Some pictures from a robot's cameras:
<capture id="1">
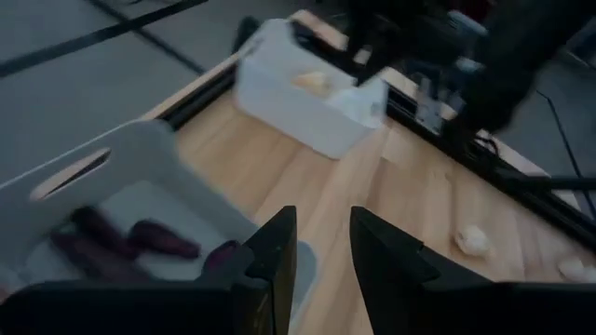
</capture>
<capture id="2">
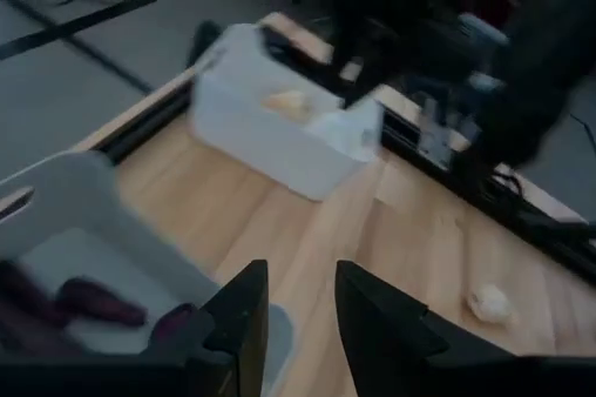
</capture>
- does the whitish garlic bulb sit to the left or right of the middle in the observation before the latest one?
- right
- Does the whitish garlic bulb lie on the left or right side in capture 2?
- right
